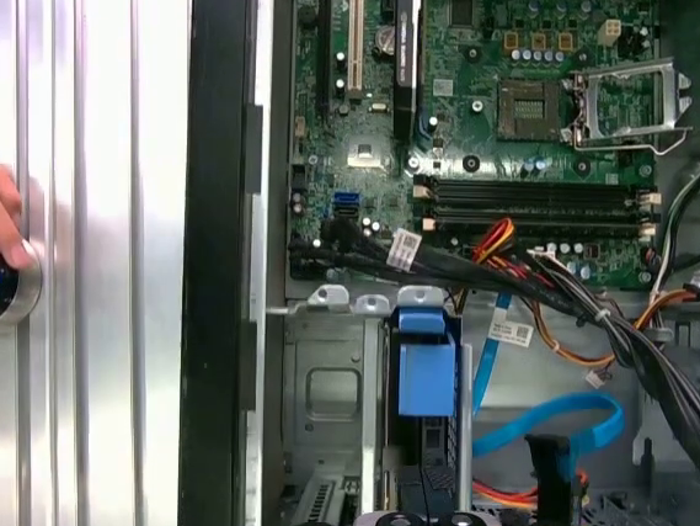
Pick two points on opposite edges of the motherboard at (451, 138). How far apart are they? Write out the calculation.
Physical size: about 22.3 cm
Edges: (293, 133), (626, 144)
Size in the image = sqrt((626 - 293)^2 + (144 - 133)^2) = 333 px
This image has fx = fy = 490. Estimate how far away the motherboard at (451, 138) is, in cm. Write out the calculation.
Depth = focal length * physical size / size in the image = 490 * 22.3 / 333 = 32.8 cm
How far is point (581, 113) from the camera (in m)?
0.322
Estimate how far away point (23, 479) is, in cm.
33.8
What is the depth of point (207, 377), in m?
0.165
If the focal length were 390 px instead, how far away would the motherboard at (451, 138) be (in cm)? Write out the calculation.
Depth = focal length * physical size / size in the image = 390 * 22.3 / 333 = 26.1 cm
